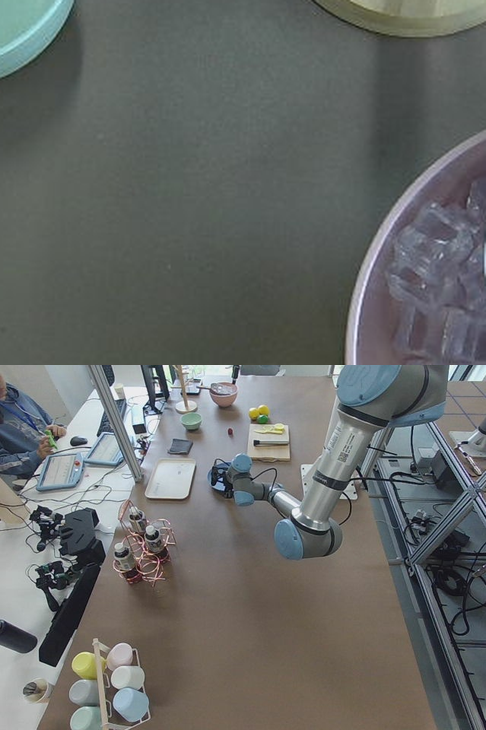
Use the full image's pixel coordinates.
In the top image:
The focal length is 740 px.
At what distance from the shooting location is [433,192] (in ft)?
0.974

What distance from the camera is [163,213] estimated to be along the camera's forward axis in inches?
14.78

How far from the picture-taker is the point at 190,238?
1.220ft

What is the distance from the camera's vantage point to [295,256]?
370 mm

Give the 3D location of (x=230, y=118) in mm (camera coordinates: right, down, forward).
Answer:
(-7, -33, 393)

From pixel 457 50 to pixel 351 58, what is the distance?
0.183 ft

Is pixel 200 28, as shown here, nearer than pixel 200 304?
No

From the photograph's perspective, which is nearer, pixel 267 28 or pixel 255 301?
pixel 255 301

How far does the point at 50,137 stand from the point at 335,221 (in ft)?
0.503

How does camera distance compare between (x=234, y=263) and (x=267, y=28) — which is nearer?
(x=234, y=263)

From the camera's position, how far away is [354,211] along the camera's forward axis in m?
0.379

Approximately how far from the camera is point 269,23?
411 mm

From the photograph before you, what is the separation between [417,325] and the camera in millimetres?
332

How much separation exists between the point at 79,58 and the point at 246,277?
0.488 feet

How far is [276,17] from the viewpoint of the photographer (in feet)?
1.351

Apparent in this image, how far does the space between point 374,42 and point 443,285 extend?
15.1 centimetres

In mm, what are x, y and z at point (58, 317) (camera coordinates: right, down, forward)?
(-91, 66, 357)

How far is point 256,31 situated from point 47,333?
0.634ft

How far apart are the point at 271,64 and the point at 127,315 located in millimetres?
152

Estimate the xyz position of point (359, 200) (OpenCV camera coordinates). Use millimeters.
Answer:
(58, 9, 381)

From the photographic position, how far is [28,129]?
1.272ft
